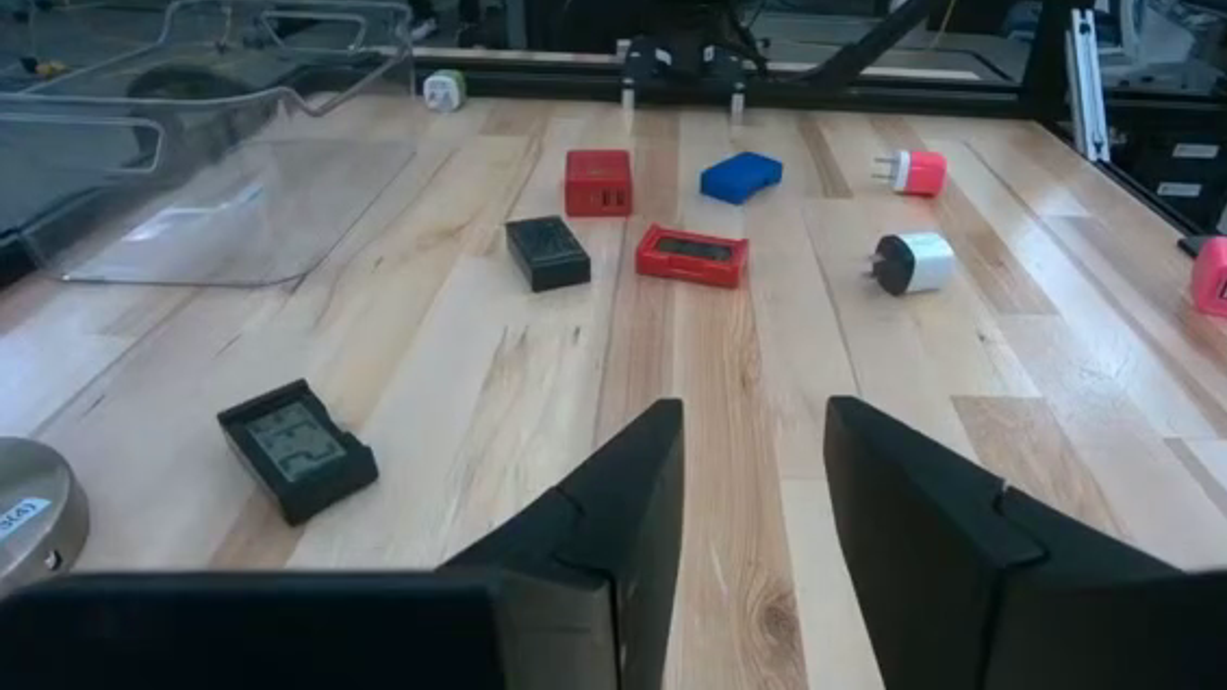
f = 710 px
Grasp planning: width of the red block at (596, 168)? Report lengths in cm. Leave out the unit. 4.4
Compare the depth of the blue block at (745, 172) and the digital display at (287, 430). Which is farther? blue block
